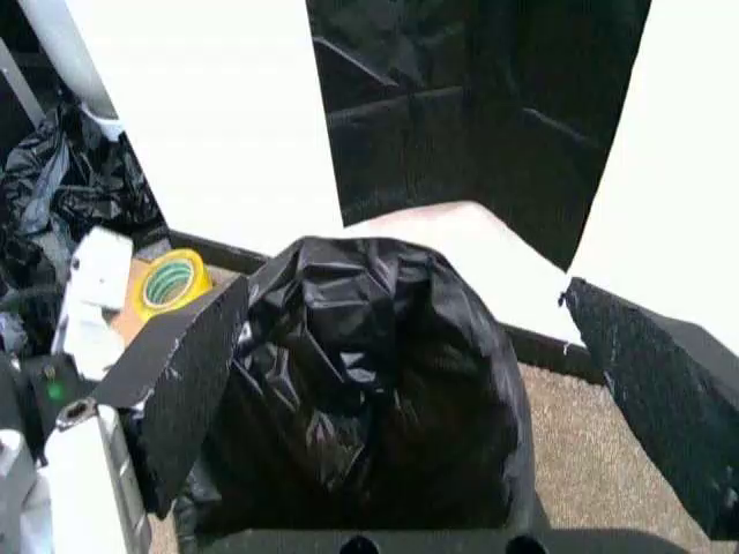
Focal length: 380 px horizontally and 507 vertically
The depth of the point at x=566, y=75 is 32 centimeters.
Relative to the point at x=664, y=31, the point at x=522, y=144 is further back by 7 centimeters.
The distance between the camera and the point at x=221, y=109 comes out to 55 centimeters.
